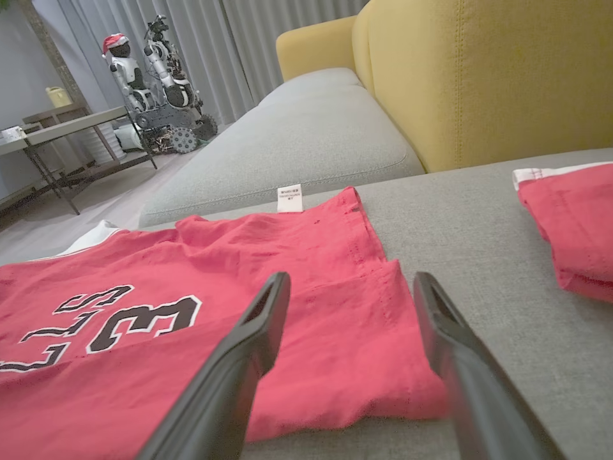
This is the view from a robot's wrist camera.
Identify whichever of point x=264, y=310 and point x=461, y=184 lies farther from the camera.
Point x=461, y=184
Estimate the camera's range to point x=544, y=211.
Around 159 mm
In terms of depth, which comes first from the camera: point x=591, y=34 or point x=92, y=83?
Point x=591, y=34
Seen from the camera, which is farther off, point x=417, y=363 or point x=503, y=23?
Point x=503, y=23
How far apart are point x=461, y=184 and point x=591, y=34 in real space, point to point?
Around 293 mm
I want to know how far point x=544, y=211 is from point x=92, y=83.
Around 4267 mm
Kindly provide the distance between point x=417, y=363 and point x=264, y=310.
Around 80 mm
